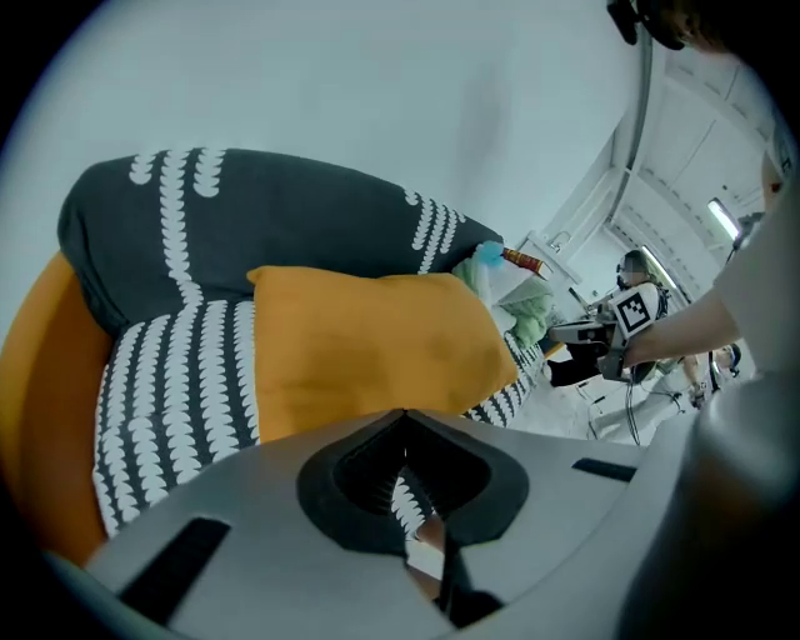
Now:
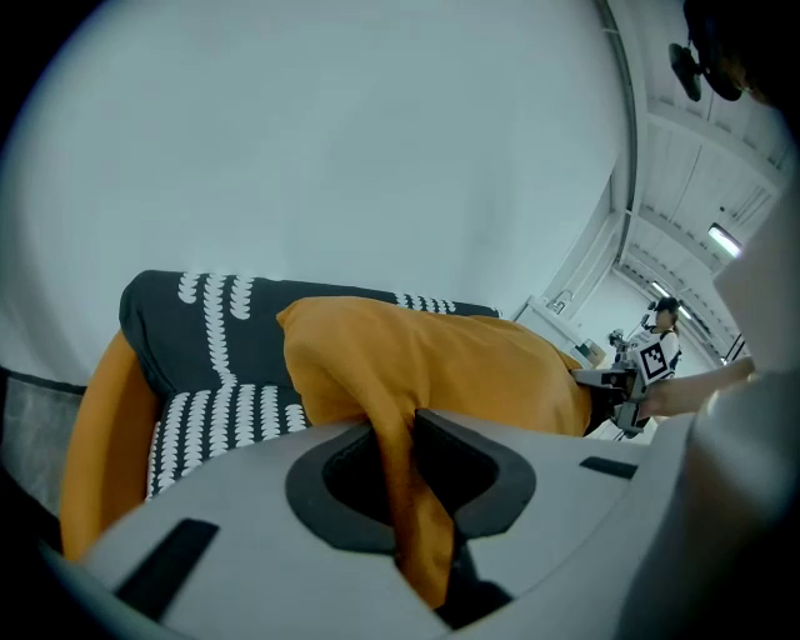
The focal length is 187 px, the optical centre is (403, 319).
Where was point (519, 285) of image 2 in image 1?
[522, 214]
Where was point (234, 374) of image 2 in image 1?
[197, 284]
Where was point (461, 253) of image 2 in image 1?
[474, 155]
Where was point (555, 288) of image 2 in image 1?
[554, 227]
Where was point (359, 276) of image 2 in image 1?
[360, 158]
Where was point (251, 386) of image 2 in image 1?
[222, 304]
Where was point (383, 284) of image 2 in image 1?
[387, 173]
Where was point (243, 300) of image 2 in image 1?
[212, 171]
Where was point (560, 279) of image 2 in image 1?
[558, 219]
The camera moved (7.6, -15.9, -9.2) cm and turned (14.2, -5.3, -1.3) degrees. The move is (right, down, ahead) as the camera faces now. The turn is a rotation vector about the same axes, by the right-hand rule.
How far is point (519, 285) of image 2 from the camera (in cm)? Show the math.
Match in image 1: (522, 214)
Lens distortion: too large to triangulate
Estimated depth: about 106.3 cm
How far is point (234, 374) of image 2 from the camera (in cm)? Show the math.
Match in image 1: (197, 284)
Lens distortion: too large to triangulate
Estimated depth: about 39.3 cm
